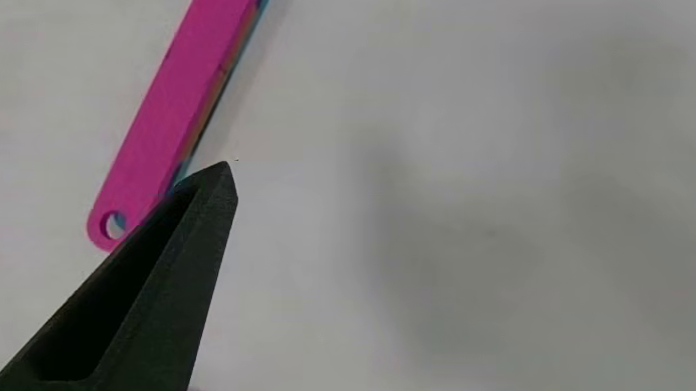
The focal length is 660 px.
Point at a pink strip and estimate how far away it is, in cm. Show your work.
Pixel: (170, 119)
Opposite edges: (161, 63), (218, 91)
Size in the image = sqrt((218 - 161)**2 + (91 - 63)**2) = 64 px
Actual size ~ 2.1 cm
Depth = focal length * actual size / size in the image = 660 * 2.1 / 64 = 21.7 cm
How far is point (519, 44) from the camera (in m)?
0.223
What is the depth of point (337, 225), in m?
0.219
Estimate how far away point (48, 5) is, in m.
0.245
